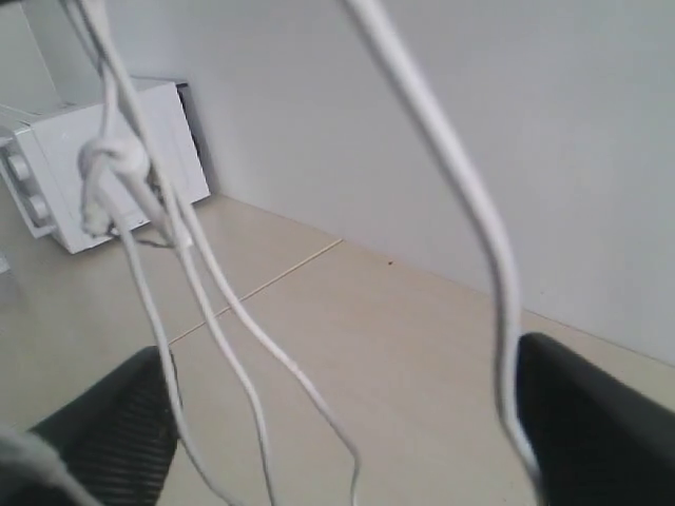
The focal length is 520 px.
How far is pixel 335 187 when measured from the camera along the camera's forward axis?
0.82 meters

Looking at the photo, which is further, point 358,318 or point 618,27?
point 358,318

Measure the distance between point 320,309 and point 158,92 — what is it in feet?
1.93

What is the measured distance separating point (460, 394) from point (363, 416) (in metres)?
0.10

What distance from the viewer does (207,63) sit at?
95.4 cm

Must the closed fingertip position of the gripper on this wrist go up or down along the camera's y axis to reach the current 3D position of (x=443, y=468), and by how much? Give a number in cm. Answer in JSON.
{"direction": "down", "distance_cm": 17.3}

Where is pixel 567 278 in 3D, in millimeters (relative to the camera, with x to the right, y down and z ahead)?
(249, 49, 562)

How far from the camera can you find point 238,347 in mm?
657

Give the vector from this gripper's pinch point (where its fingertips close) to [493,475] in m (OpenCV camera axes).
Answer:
(0.132, 0.173, 0.326)

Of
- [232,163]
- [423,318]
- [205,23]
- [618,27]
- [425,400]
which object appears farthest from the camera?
[232,163]

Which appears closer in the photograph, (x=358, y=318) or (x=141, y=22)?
(x=358, y=318)

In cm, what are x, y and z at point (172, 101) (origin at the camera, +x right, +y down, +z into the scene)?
(-32.5, -26.1, 103.8)

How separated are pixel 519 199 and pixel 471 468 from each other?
0.908 ft

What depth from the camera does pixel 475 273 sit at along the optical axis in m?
0.67

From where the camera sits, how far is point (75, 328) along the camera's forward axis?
768 mm

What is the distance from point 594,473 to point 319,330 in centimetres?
58.2

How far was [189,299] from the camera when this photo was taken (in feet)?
2.56

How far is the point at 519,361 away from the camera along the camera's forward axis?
4.53 inches

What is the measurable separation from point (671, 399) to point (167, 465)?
20.36 inches

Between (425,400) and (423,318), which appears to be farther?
(423,318)

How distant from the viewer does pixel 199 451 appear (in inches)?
20.59

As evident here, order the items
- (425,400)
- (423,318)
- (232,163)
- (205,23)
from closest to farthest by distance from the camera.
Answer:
(425,400) → (423,318) → (205,23) → (232,163)

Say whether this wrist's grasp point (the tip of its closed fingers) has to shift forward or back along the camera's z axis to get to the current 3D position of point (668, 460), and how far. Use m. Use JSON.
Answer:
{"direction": "back", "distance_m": 0.052}

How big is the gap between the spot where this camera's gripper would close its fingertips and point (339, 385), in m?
0.47

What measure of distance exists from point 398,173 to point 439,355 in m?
0.25

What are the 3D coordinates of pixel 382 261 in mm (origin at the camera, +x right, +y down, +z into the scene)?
(69, 43, 775)

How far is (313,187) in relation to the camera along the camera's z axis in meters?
0.86
